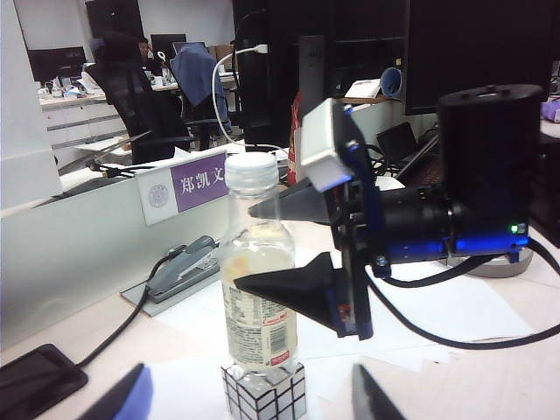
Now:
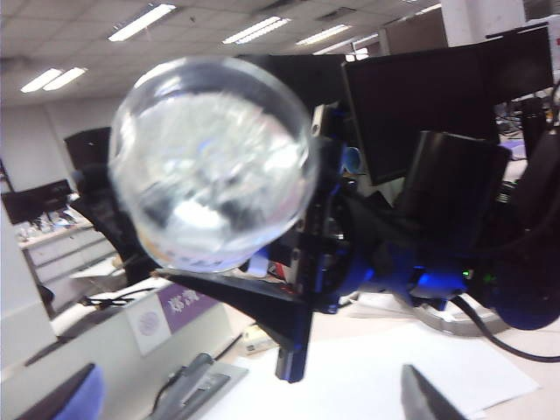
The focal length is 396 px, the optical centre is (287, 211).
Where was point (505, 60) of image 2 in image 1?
out of view
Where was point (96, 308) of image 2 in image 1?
[103, 175]
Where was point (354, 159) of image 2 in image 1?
[394, 82]
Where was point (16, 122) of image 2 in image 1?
out of view
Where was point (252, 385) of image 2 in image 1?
hidden
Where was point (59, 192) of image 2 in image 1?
[74, 59]
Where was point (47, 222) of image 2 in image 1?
[59, 87]
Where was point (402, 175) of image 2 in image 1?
[434, 111]
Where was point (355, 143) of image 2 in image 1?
[400, 63]
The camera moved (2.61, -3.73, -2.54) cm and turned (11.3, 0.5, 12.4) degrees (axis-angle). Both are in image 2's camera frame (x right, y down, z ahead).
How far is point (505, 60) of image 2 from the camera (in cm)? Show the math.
In image 1: out of view, so can't triangulate
Estimated depth ≈ 212.9 cm
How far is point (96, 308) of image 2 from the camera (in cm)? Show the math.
In image 1: (103, 175)
Lens distortion: small
Corrected for the turn = (103, 175) rotated by (-11.3, -0.5, -12.4) degrees = (102, 294)
Disparity in y = 294 - 308 = -14 px
Pixels from centre = 294 - 211 = 83 px
Depth = (focal length * move down - pixels from centre * move ahead) / disparity = (396 * (-3.73) - 83 * (-2.54)) / (-14) = (-1477.08 - (-210.82)) / (-14) = -1266.26 / (-14) = 90.4 cm
